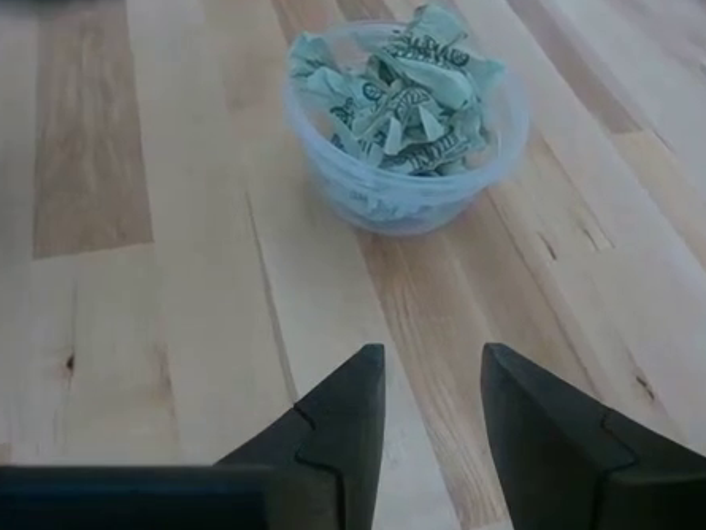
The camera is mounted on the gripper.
the surface at <157, 386>-the surface at <689, 345> closer to camera: surface at <157, 386>
the surface at <556, 221> distance from lens (cm): 26.4
the surface at <560, 265> distance from viewpoint (cm): 24.8
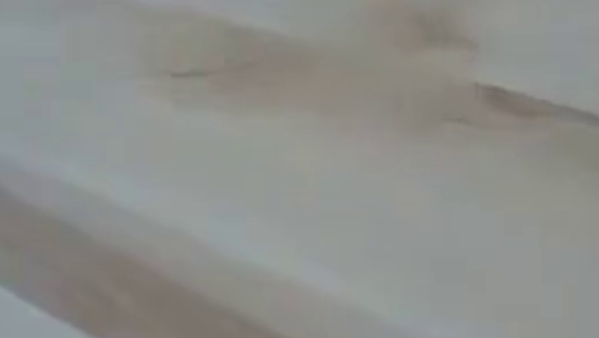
the surface at <382, 5> distance from lens (cm): 29.5
the surface at <98, 158> distance from viewpoint (cm): 30.6
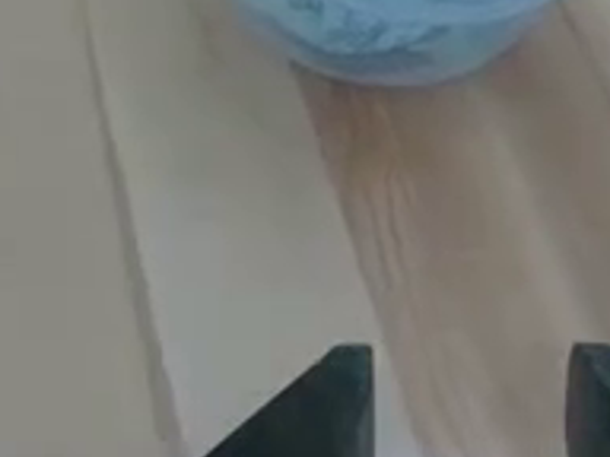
the surface at <163, 328> distance from lens (cm): 20.6
the surface at <141, 163> distance from viewpoint (cm): 22.4
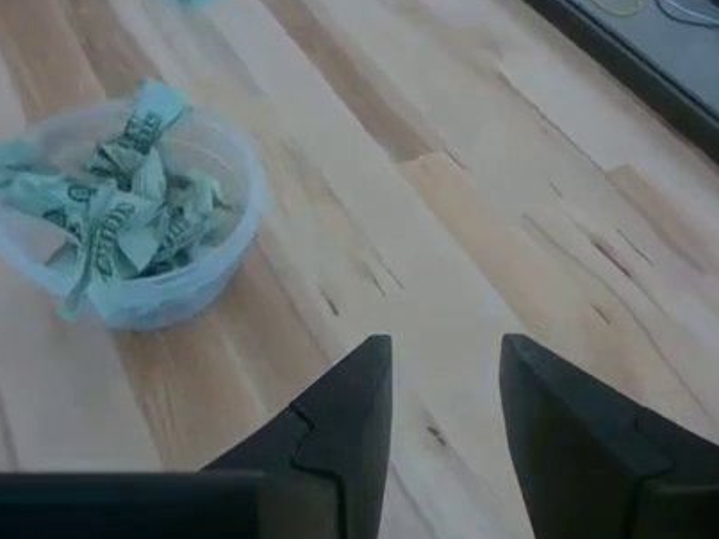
the surface at <202, 172> distance from lens (cm): 25.5
the surface at <591, 61> distance from viewpoint (cm): 45.5
